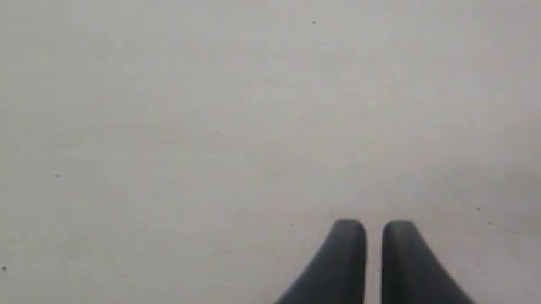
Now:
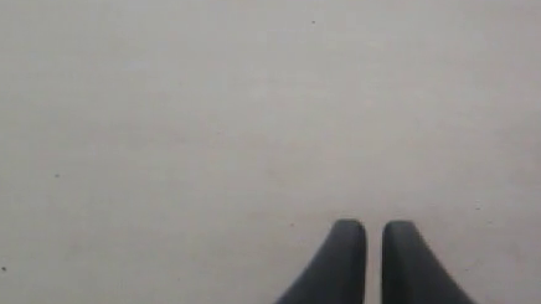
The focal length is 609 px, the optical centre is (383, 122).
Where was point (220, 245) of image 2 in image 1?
[219, 245]
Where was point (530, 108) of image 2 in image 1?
[532, 108]
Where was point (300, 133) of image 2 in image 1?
[301, 133]
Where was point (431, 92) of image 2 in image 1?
[432, 92]
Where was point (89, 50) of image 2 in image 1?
[91, 51]
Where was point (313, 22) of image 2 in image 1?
[314, 23]
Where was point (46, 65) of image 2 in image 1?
[48, 66]
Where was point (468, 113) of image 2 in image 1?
[469, 113]
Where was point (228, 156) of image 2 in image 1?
[229, 157]
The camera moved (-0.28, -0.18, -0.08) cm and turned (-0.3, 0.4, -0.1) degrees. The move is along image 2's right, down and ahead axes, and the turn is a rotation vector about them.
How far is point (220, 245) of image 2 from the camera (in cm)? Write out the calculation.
Match in image 1: (219, 245)
Lens distortion: small
Without the rotation = (219, 245) rotated by (0.3, -0.4, 0.1) degrees = (214, 242)
Disparity in x = 214 - 220 = -6 px, too small to triangulate
Estimated depth: about 33.6 cm
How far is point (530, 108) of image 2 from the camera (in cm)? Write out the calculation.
Match in image 1: (532, 108)
Lens distortion: small
Without the rotation = (532, 108) rotated by (0.3, -0.4, 0.1) degrees = (528, 105)
Disparity in y = 105 - 108 = -3 px, too small to triangulate
Estimated depth: about 48.3 cm
